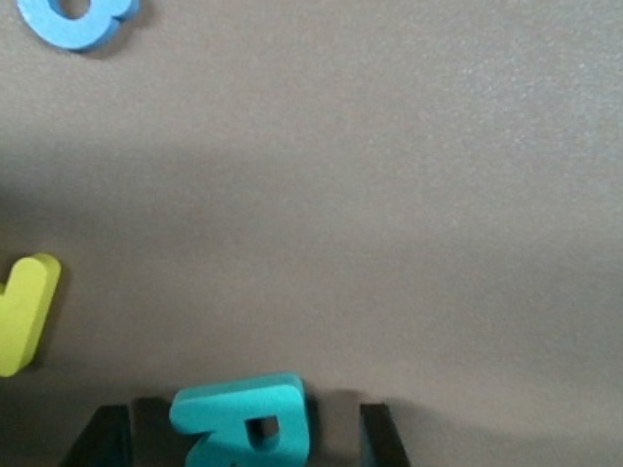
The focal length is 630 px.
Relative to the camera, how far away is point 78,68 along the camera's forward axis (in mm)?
151

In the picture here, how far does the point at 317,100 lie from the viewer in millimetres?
153

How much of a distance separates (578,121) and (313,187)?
0.220ft

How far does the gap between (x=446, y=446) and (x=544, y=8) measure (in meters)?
0.113

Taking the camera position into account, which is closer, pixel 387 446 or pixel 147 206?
pixel 387 446

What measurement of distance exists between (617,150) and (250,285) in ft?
0.318

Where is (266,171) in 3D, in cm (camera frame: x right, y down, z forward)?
(-1.1, -1.6, 15.5)

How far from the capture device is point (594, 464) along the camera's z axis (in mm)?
167

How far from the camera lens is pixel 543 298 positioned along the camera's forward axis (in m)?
0.160

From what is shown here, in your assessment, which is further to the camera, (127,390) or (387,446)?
(127,390)

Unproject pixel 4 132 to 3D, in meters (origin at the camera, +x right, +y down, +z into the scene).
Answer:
(-0.078, -0.026, 0.154)

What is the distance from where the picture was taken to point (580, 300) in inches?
6.32

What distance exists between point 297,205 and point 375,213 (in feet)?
0.065

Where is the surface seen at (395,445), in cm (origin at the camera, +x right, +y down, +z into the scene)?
(1.8, 4.5, 13.7)

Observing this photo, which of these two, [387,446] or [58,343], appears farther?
[58,343]

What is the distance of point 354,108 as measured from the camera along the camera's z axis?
153 mm

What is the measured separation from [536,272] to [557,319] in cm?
1.3

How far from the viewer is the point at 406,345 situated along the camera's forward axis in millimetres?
162

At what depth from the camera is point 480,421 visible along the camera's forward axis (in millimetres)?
165

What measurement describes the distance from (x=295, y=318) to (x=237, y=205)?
33 mm

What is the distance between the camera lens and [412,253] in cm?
15.9
